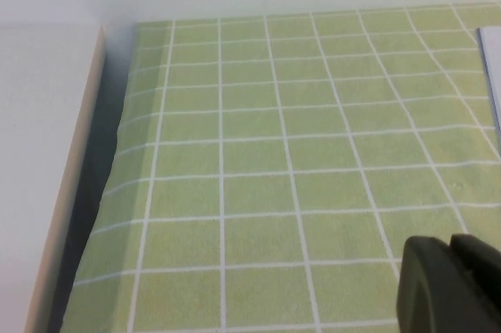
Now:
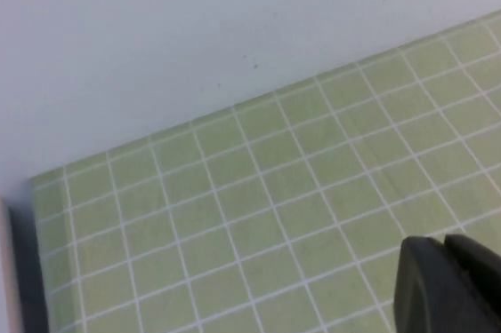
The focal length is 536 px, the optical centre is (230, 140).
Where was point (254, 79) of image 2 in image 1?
out of view
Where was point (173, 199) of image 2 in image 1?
[279, 56]
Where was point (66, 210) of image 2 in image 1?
[166, 47]
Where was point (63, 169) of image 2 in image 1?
[173, 22]
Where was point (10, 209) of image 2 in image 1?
[107, 57]
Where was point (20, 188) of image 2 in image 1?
[125, 32]
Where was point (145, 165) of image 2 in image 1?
[255, 32]
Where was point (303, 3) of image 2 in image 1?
out of view
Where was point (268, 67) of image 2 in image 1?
out of view
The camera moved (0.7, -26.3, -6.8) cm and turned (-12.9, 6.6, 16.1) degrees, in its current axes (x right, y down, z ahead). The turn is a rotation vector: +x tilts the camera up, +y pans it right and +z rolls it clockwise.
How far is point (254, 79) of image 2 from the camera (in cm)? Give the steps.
Match in image 1: out of view, so can't triangulate
Depth by eye ≈ 60.7 cm
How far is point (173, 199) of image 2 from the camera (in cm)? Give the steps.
Match in image 1: (279, 56)
Lens distortion: small
Without the rotation = (279, 56) rotated by (12.9, -6.6, -16.1) degrees = (174, -75)
Parallax in y = -75 - 199 = -274 px
Pixels from centre = -75 - 140 = -215 px
Depth = (focal length * move down - pixels from centre * move ahead) / parallax = (536 * (-26.3) - (-215) * (-6.8)) / (-274) = (-14096.8 - 1462) / (-274) = -15558.8 / (-274) = 56.8 cm
